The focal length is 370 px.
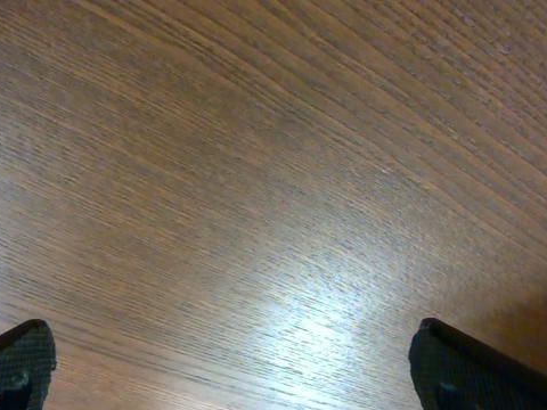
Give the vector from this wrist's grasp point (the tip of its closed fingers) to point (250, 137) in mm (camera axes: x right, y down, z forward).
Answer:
(0, -62, 60)

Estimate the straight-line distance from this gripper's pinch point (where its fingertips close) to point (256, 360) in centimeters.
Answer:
13.4

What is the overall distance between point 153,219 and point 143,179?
20 millimetres

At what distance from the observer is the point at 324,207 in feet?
0.573

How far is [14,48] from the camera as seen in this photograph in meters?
0.127

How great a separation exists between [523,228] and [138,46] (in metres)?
0.199

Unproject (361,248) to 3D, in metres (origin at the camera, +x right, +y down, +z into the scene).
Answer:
(0.043, 0.022, 0.188)

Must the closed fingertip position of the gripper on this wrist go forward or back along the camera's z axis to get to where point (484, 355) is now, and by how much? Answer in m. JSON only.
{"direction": "back", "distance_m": 0.020}

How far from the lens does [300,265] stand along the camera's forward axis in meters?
0.188

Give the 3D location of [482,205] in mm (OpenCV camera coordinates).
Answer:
(100, 0, 186)

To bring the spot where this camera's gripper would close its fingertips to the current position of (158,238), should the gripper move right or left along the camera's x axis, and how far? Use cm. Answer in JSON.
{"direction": "left", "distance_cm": 4.4}

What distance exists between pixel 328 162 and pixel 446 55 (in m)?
0.061

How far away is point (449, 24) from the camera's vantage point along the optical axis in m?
0.145

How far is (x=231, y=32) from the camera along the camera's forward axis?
13.5 centimetres

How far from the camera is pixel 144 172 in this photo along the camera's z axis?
0.508 feet

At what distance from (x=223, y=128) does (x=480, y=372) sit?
0.117 m

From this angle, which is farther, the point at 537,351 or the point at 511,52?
the point at 537,351

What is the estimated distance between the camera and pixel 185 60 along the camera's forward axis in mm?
137

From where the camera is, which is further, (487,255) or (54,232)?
(487,255)

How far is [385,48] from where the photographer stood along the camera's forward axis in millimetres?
146

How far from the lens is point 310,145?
16.0 centimetres

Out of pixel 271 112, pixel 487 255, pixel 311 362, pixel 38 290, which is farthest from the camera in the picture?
pixel 311 362

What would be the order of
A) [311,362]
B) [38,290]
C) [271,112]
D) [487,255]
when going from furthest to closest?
[311,362]
[487,255]
[38,290]
[271,112]

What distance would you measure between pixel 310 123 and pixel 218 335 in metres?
0.125

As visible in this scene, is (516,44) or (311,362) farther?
(311,362)

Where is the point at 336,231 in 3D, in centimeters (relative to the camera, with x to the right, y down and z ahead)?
(3.0, 1.3, 18.2)
